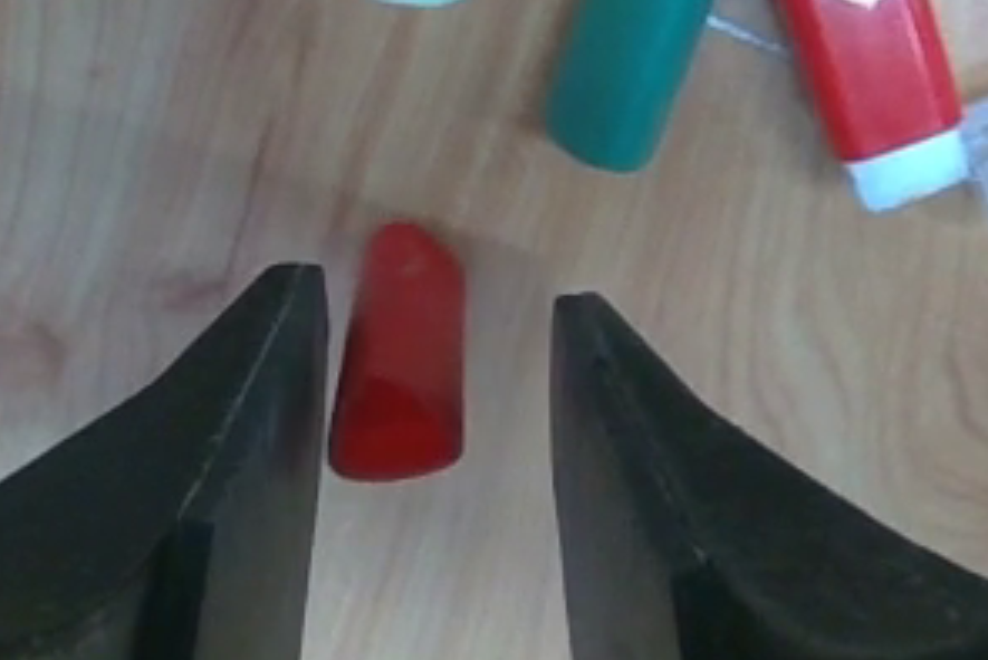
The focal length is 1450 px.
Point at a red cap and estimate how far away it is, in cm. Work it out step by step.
Location: (396, 386)
Edges: (394, 478), (402, 223)
Size in the image = √((402 − 394)² + (478 − 223)²) = 255 px
Actual size ≈ 2.7 cm
Distance = focal length × actual size / size in the image = 1450 × 2.7 / 255 = 15.4 cm
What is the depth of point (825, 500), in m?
0.089
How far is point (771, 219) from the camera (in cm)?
15.5
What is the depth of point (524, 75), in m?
0.149
